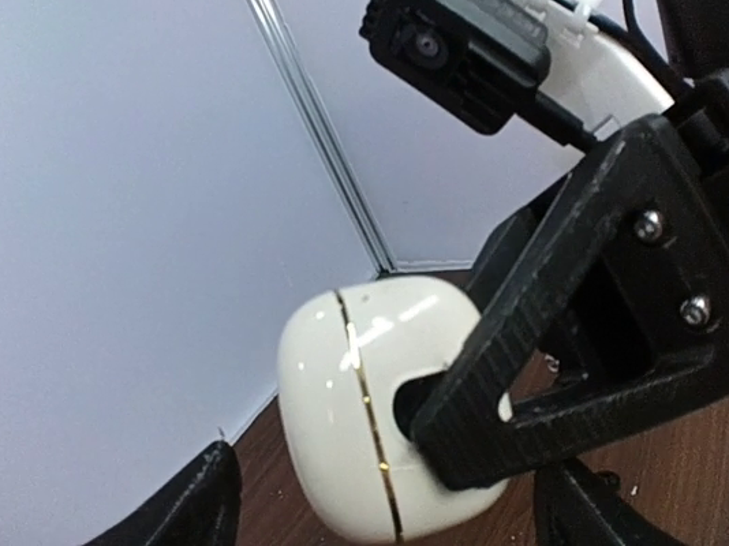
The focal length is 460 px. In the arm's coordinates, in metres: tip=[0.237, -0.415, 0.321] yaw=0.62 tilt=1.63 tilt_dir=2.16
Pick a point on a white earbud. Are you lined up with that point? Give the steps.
White earbud: at (365, 340)
Where the gripper would land if lowered straight down: (386, 470)
Offset right in the image ≈ 0.010 m (measured in the arm's xy plane; from this camera angle, the point appears left of the landing spot)
Offset up in the image ≈ 0.000 m
Image right, in the arm's axes = (cos(yaw), sin(yaw)) = (cos(0.62), sin(0.62)) = (0.814, 0.581)
Image up, in the arm's axes = (-sin(yaw), cos(yaw)) = (-0.581, 0.814)
Move = offset right × image right + offset up × image up = 0.010 × (0.814, 0.581) + 0.000 × (-0.581, 0.814) = (0.008, 0.006) m
New position = tip + move = (0.237, -0.415) + (0.008, 0.006) = (0.245, -0.409) m
Length of the move = √(0.008² + 0.006²) = 0.010 m
Lined up (within 0.02 m)? 0.010 < 0.02, so yes
